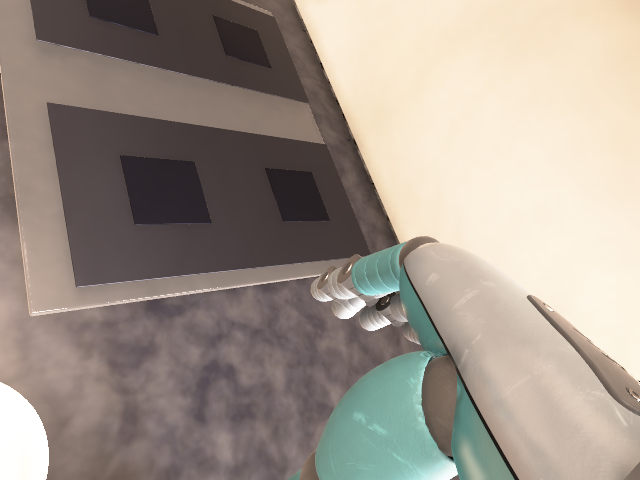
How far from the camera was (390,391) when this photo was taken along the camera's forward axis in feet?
0.312

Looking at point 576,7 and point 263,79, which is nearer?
point 576,7

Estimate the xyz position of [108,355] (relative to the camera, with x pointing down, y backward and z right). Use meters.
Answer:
(0.119, -0.423, -0.218)

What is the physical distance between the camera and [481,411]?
0.079 m

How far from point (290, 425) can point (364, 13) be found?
0.783 meters

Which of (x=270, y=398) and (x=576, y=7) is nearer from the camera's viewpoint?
(x=270, y=398)

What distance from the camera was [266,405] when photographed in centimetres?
50.1

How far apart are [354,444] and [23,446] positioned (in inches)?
14.22

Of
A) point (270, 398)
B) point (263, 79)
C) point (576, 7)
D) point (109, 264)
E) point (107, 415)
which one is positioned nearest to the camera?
point (107, 415)

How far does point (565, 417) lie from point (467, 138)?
2.244 ft

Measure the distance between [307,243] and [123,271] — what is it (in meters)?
0.276

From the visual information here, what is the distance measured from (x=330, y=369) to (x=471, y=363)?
51.9 cm

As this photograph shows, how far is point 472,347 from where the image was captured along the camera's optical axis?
90 mm

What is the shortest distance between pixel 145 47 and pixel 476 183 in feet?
1.862

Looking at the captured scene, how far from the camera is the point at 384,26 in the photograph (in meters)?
0.808

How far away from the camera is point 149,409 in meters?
0.423

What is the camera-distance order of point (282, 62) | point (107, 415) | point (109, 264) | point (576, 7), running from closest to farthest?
point (107, 415), point (109, 264), point (576, 7), point (282, 62)

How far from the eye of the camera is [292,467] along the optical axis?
485 mm

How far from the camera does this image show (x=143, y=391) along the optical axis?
0.428m

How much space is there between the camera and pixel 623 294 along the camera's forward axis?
0.539 meters

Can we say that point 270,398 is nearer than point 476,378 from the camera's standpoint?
No

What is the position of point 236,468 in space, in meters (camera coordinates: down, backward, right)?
(0.249, -0.447, -0.091)

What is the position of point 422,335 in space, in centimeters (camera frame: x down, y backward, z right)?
(2.5, -10.9, 2.7)
